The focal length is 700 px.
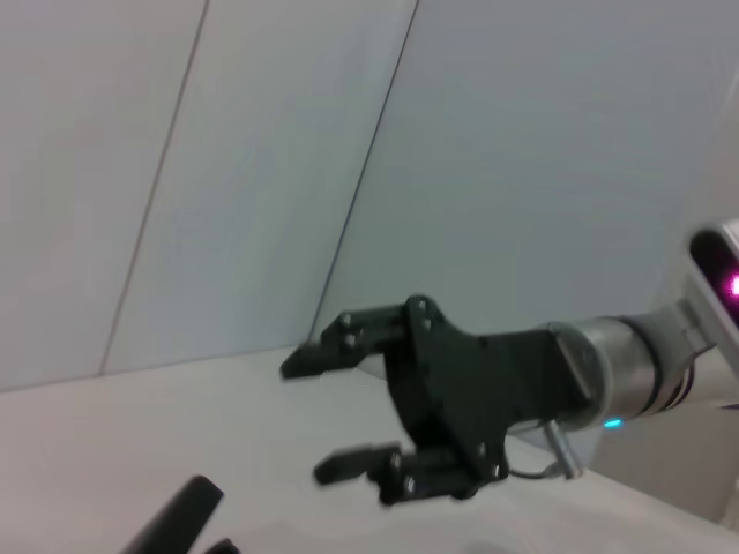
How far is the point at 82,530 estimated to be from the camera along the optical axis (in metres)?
0.393

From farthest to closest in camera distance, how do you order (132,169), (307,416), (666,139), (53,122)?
(666,139)
(307,416)
(132,169)
(53,122)

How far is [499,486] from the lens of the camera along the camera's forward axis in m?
0.680

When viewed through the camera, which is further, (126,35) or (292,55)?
(292,55)

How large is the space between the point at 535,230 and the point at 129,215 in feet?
1.608

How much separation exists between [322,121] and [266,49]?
150mm

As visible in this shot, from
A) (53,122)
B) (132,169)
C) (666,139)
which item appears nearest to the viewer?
(53,122)

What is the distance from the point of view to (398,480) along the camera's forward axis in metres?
0.320

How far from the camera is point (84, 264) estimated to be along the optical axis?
1.792 ft

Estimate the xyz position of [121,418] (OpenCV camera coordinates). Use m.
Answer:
(-0.185, 0.107, 0.547)

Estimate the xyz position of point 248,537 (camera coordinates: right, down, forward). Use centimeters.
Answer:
(-7.1, 16.1, 44.3)

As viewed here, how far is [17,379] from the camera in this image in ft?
1.729

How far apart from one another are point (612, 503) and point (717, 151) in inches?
16.50

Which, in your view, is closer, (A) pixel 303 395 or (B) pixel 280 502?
(B) pixel 280 502

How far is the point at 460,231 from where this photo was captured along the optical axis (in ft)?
2.921

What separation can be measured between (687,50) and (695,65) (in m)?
0.019

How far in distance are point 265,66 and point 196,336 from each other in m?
0.276

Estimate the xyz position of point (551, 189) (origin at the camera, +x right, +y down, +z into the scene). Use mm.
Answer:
(228, -110, 849)

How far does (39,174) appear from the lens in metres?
0.481

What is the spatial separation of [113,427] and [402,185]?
0.513 meters

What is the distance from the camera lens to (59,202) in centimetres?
50.3

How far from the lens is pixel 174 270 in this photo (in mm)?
648

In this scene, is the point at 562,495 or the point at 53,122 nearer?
the point at 53,122
